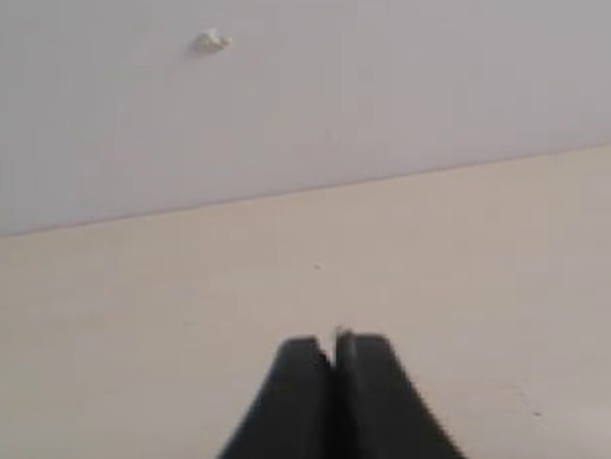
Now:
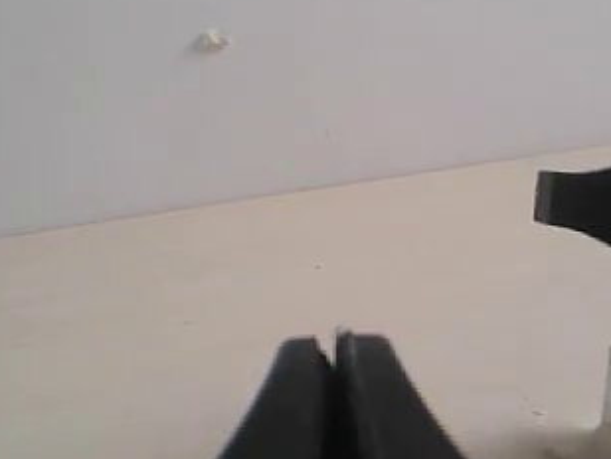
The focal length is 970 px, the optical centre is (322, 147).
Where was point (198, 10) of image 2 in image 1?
[198, 11]
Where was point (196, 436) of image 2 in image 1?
[198, 439]
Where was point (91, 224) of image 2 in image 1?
[92, 226]
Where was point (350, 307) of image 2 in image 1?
[352, 309]
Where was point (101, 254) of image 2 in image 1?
[102, 256]
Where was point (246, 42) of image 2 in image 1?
[246, 43]
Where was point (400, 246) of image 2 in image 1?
[401, 247]
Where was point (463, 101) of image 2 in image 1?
[464, 101]
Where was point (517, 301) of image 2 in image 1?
[519, 302]
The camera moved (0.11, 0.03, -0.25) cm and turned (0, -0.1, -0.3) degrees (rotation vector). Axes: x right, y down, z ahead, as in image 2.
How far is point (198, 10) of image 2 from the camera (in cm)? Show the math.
In image 1: (198, 11)
Lens distortion: small
Without the rotation = (198, 11) rotated by (0, 0.1, 0.3) degrees = (200, 10)
Disparity in x = 200 - 198 = 2 px, too small to triangulate
Depth by eye ≈ 67.4 cm
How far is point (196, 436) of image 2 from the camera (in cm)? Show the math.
In image 1: (198, 439)
Lens distortion: small
Without the rotation = (198, 439) rotated by (0, 0.1, 0.3) degrees = (198, 438)
Disparity in x = 198 - 196 = 2 px, too small to triangulate
Depth by eye ≈ 47.7 cm
